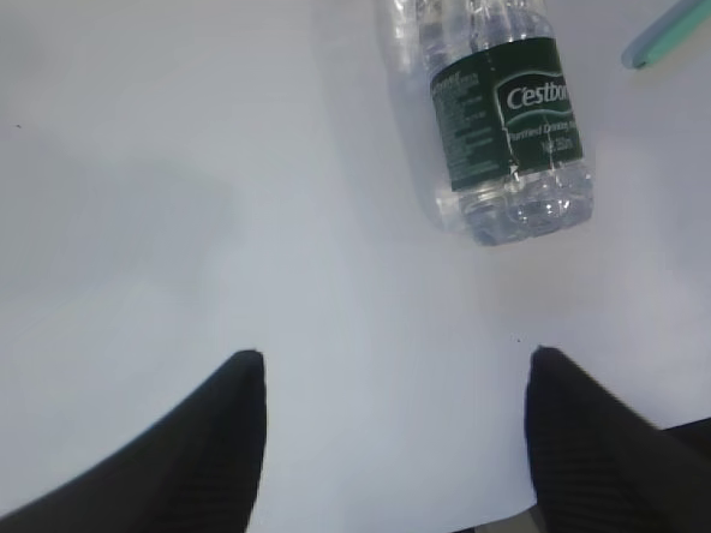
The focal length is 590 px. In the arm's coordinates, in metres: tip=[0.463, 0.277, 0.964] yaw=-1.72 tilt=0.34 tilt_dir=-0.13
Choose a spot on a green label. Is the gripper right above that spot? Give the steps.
Green label: at (502, 102)
Going straight down, the gripper lands at: (392, 287)
Error right in the picture ≈ 0.045 m
Error up in the picture ≈ 0.085 m
Picture right, in the arm's axes = (cos(yaw), sin(yaw)) = (cos(-1.72), sin(-1.72)) = (-0.149, -0.989)
Picture up, in the arm's axes = (-sin(yaw), cos(yaw)) = (0.989, -0.149)
Move = error right × picture right + error up × picture up = 0.045 × (-0.149, -0.989) + 0.085 × (0.989, -0.149) = (0.077, -0.057) m
Target = tip + move = (0.463, 0.277) + (0.077, -0.057) = (0.540, 0.220) m
Length of the move = √(0.077² + (-0.057)²) = 0.096 m
Lined up (within 0.02 m)? 0.096 ≥ 0.02, so no
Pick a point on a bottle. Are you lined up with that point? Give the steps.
Bottle: at (521, 183)
Going straight down, the gripper lands at: (392, 287)
Error right in the picture ≈ 0.054 m
Error up in the picture ≈ 0.051 m
Picture right, in the arm's axes = (cos(yaw), sin(yaw)) = (cos(-1.72), sin(-1.72)) = (-0.149, -0.989)
Picture up, in the arm's axes = (-sin(yaw), cos(yaw)) = (0.989, -0.149)
Move = error right × picture right + error up × picture up = 0.054 × (-0.149, -0.989) + 0.051 × (0.989, -0.149) = (0.042, -0.061) m
Target = tip + move = (0.463, 0.277) + (0.042, -0.061) = (0.505, 0.216) m
Length of the move = √(0.042² + (-0.061)²) = 0.074 m
Lined up (within 0.02 m)? 0.074 ≥ 0.02, so no
